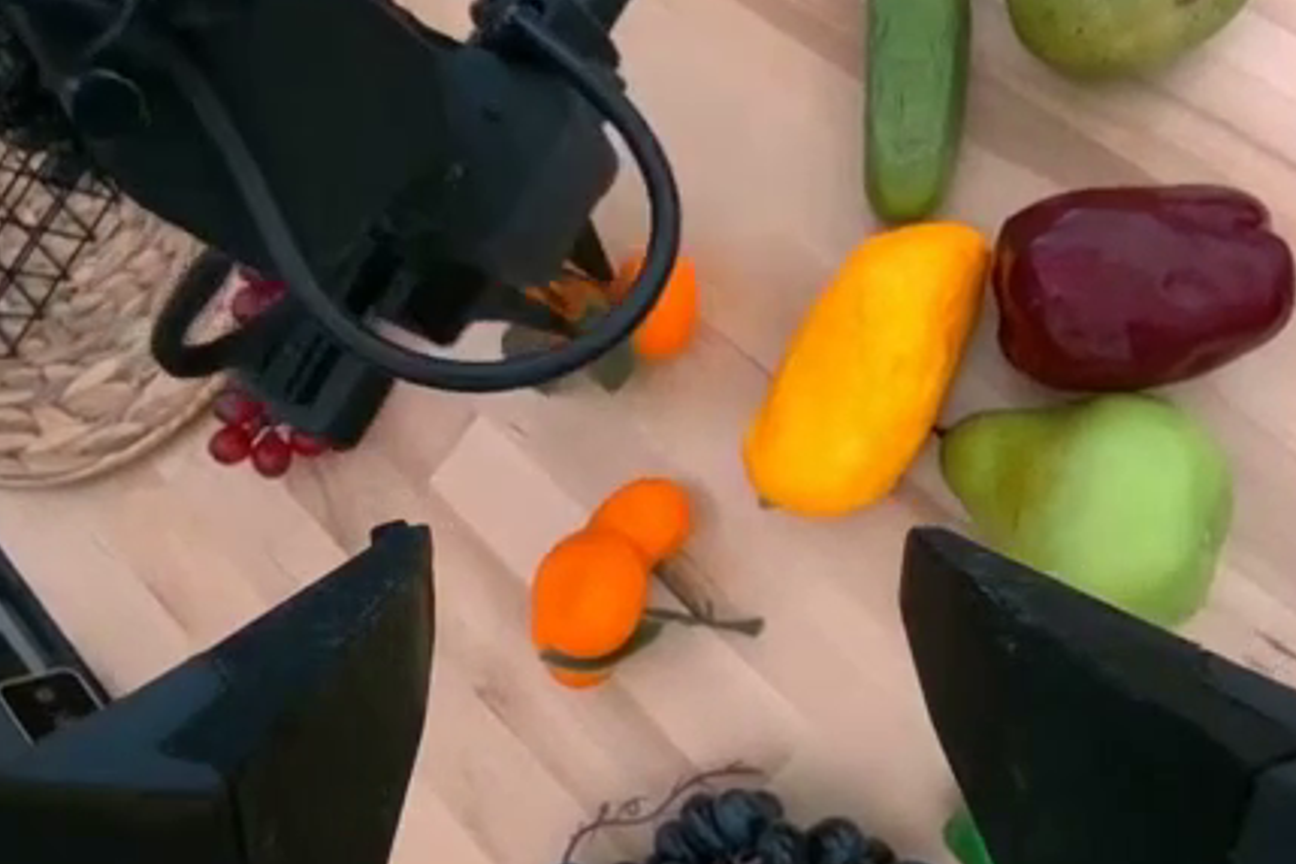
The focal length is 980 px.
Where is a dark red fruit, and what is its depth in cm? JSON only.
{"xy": [1146, 270], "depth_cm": 29.2}
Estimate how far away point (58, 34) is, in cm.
16.3
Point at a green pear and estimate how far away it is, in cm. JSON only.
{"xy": [1092, 481], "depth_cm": 28.8}
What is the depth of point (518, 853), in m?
0.406
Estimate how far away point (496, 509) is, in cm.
42.5
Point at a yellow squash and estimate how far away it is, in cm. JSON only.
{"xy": [844, 424], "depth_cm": 32.8}
